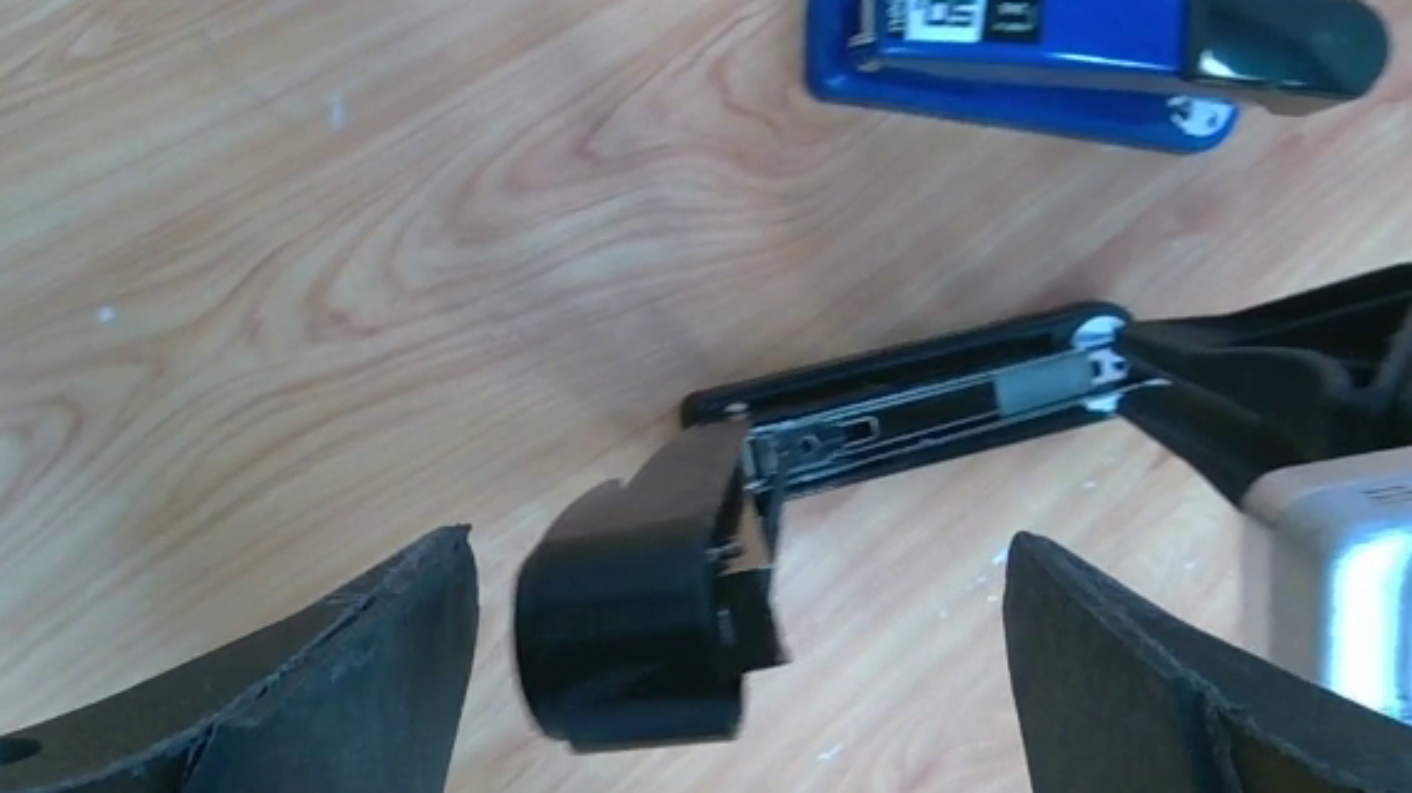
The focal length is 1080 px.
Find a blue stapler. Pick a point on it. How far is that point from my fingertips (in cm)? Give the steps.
Where the fingertips would meet: at (737, 553), depth ≈ 14.9 cm
Blue stapler: at (1026, 48), depth ≈ 26.3 cm
Ahead = object depth - fingertip depth = 26.3 - 14.9 = 11.4 cm
Right of the fingertips ≈ 7.0 cm
Down from the fingertips ≈ -11.0 cm
Distance = √(ahead² + right² + down²) = √(11.4² + 7.0² + (-11.0)²) = 17.3 cm
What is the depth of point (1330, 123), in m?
0.371
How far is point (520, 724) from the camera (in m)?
0.269
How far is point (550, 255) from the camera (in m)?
0.262
